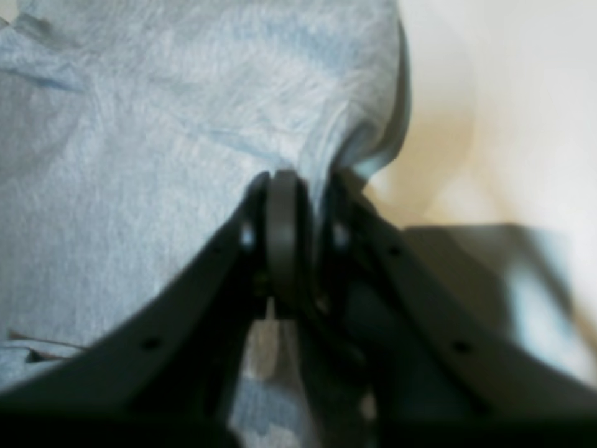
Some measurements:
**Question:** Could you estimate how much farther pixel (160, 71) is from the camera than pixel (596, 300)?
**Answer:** 63 millimetres

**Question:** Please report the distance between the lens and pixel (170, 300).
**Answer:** 67 millimetres

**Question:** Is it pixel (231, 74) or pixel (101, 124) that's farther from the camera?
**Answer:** pixel (101, 124)

